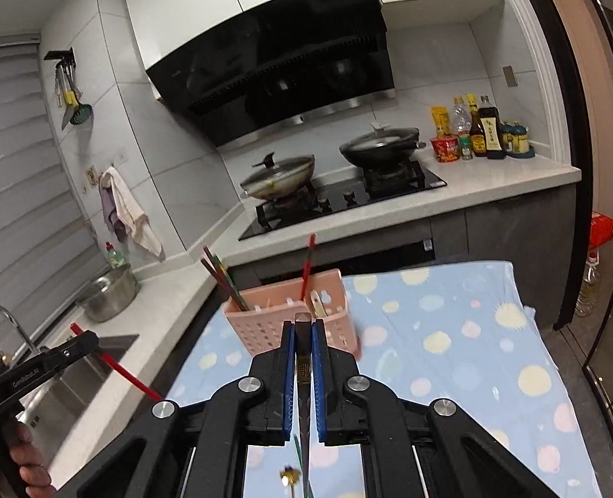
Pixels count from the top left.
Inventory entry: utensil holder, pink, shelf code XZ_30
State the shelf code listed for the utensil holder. The shelf code listed for the utensil holder is XZ_30.
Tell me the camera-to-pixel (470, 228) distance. 76.5 cm
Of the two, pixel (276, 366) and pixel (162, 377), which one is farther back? Pixel (162, 377)
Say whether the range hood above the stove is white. No, it's black
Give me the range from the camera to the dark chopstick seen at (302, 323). 11.5 cm
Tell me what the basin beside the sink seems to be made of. Shiny metal
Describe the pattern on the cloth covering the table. The cloth has pale, multicoloured round spots on a light blue background.
